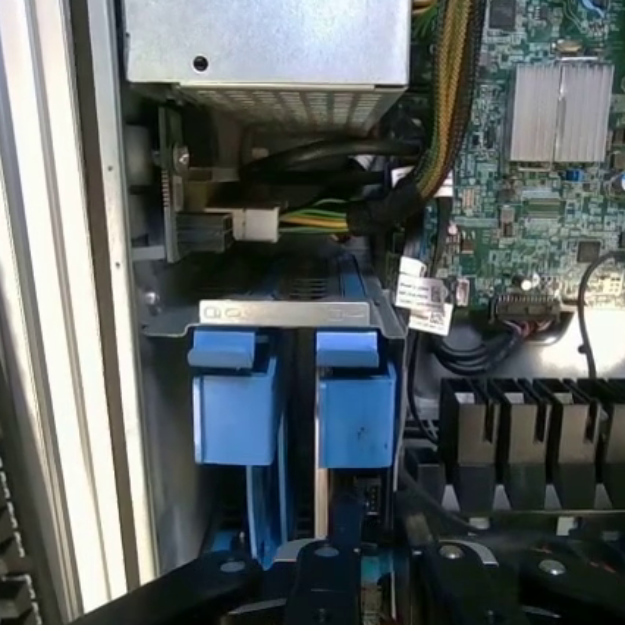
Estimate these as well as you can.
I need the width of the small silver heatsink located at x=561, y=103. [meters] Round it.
0.04 m
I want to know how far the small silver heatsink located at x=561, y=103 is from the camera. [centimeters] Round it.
26 cm
